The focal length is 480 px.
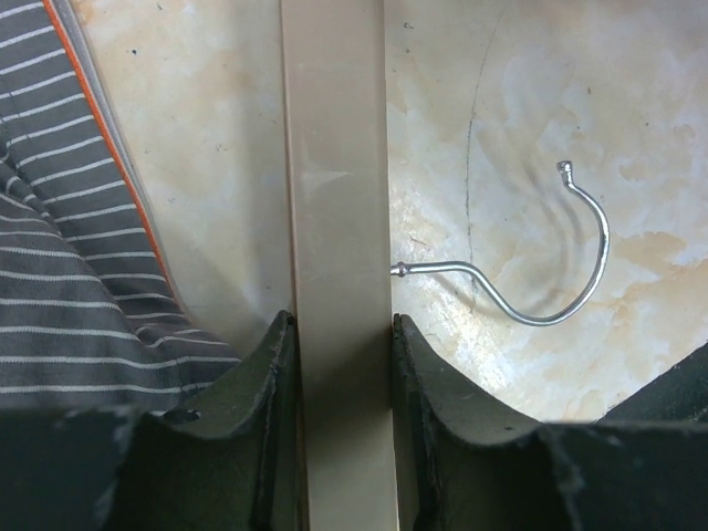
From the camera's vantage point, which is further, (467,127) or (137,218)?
(467,127)

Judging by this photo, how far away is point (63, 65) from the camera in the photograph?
5.68 inches

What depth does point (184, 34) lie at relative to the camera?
0.152 meters

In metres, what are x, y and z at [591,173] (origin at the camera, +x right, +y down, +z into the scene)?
(0.088, -0.034, 0.177)

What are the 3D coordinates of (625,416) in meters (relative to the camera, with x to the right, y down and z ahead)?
(0.103, 0.057, 0.181)

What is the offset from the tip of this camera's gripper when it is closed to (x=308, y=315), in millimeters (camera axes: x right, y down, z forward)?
(-11, -6, -20)

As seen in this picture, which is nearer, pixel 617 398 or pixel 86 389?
pixel 86 389

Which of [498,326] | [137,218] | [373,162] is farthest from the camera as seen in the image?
[498,326]

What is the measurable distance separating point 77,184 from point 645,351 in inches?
8.06

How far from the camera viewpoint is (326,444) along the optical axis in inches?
5.22

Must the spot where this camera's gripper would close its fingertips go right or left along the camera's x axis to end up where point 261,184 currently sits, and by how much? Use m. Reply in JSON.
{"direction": "left", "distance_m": 0.028}

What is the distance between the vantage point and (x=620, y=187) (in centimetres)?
17.9

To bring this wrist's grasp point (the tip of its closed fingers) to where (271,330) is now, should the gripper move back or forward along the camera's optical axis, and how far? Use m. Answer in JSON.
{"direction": "back", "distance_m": 0.023}

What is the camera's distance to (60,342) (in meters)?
0.131

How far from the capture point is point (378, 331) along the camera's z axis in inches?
5.20

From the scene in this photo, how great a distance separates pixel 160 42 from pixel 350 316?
0.106m

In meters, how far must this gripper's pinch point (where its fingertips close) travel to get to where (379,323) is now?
0.020

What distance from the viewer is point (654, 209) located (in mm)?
181

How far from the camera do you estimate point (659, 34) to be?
0.184 meters

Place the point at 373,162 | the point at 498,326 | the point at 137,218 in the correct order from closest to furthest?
the point at 373,162 → the point at 137,218 → the point at 498,326

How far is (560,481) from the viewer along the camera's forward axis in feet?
0.113

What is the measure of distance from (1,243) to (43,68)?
0.185 feet

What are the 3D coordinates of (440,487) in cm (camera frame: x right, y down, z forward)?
(1.1, 2.9, 6.2)

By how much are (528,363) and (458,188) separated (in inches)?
2.62

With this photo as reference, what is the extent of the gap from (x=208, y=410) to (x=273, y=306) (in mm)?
79

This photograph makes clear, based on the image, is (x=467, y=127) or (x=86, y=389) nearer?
(x=86, y=389)

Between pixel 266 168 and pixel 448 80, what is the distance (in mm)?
71
